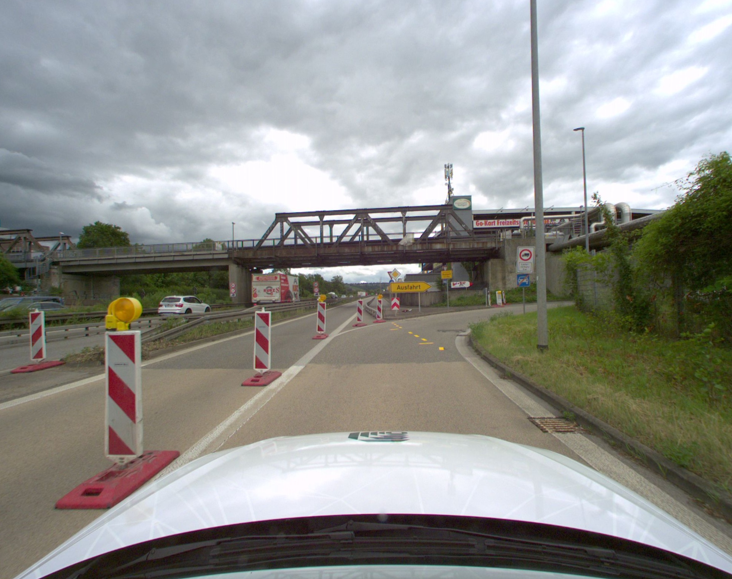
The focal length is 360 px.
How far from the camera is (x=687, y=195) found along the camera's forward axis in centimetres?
751

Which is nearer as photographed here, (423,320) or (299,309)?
(423,320)

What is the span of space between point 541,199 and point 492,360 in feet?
11.6

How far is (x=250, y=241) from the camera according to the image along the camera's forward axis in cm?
4494

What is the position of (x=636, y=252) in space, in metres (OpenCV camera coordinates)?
(6.67, -0.89, 8.78)

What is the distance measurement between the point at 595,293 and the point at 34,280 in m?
56.8

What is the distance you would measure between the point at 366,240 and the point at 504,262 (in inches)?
722

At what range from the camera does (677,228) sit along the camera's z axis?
7.49 metres

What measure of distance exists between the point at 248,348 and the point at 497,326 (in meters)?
8.70

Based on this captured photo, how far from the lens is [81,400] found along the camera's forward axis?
18.1 feet

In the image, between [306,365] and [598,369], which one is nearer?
[598,369]

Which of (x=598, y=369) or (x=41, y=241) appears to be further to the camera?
(x=41, y=241)

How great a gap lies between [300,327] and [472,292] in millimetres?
26536

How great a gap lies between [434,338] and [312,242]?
39437mm

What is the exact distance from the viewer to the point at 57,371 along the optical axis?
7.94 m

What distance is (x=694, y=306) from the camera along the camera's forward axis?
7.89 metres

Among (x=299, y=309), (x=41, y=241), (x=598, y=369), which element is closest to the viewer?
(x=598, y=369)

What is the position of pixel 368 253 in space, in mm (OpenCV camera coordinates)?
(348, -4198, 42274)

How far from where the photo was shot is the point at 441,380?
6310mm

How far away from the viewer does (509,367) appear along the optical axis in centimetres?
666

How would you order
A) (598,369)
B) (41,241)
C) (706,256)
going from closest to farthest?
1. (598,369)
2. (706,256)
3. (41,241)

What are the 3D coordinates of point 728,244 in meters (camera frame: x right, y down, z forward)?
(6.85, -0.83, 6.69)

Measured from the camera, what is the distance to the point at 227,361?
858 cm
